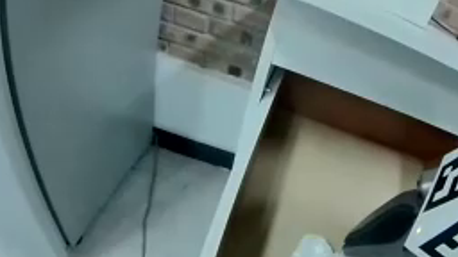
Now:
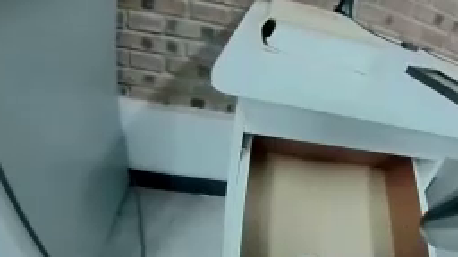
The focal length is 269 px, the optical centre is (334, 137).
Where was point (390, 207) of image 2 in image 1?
hidden
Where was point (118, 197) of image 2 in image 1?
[136, 152]
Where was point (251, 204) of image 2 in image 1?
[264, 158]
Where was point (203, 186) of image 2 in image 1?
[223, 159]
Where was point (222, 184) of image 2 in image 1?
hidden
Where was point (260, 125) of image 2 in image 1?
[293, 59]
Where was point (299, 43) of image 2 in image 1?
out of view
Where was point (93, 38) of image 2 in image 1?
out of view
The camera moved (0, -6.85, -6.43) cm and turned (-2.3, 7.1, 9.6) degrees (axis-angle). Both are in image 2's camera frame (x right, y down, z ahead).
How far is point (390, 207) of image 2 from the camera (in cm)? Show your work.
Same point in image 1: hidden, so can't triangulate
Estimated depth ≈ 50.6 cm
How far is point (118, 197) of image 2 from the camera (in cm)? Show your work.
Same point in image 1: (136, 152)
Lens distortion: too large to triangulate
Estimated depth ≈ 77.5 cm
